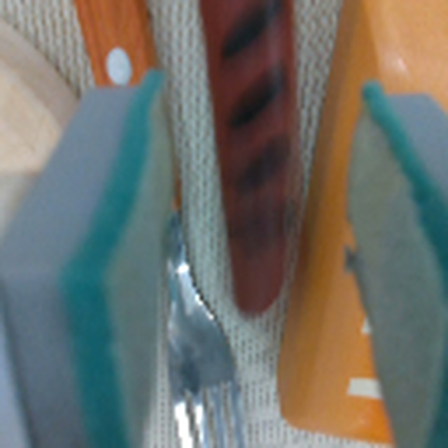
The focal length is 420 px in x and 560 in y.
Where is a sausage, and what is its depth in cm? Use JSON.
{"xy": [250, 61], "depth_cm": 9.5}
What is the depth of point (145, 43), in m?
0.107
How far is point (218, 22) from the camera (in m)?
0.094
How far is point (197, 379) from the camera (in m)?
0.144
